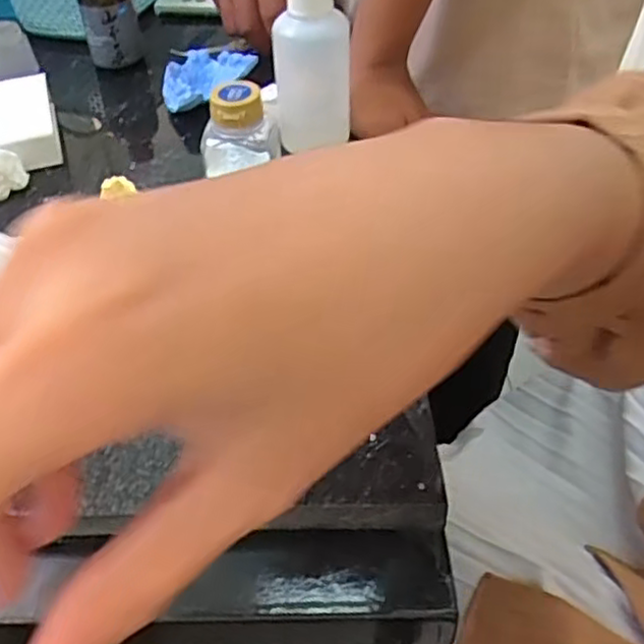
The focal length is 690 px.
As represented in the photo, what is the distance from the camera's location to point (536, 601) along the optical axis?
47.4 cm

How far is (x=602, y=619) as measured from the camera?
1.523ft

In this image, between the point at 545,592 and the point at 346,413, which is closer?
the point at 346,413

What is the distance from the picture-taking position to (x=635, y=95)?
0.224 m

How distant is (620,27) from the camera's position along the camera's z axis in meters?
0.548

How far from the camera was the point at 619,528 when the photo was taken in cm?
59.0

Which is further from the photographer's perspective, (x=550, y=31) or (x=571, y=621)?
(x=550, y=31)

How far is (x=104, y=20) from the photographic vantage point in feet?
1.770

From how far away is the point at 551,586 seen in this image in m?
0.485

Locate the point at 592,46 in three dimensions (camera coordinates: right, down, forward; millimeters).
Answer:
(214, -219, 538)

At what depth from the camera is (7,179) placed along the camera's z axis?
440 mm

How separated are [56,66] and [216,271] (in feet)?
1.877

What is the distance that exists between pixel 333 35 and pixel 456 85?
17.0 cm

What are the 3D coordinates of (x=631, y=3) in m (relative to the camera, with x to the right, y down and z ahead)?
(0.248, -0.256, 0.544)

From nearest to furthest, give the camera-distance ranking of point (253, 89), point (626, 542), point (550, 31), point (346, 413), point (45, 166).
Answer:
point (346, 413) < point (253, 89) < point (45, 166) < point (550, 31) < point (626, 542)

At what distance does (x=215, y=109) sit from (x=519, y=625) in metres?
0.370

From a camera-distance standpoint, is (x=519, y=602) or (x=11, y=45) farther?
(x=11, y=45)

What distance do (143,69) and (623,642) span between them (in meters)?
0.557

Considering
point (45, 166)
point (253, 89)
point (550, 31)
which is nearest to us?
point (253, 89)

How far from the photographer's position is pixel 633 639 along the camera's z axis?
451mm

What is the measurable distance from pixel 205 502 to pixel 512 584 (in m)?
0.412

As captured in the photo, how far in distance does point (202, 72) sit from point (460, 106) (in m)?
0.212

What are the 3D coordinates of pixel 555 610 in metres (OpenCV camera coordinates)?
(0.148, 0.182, 0.469)
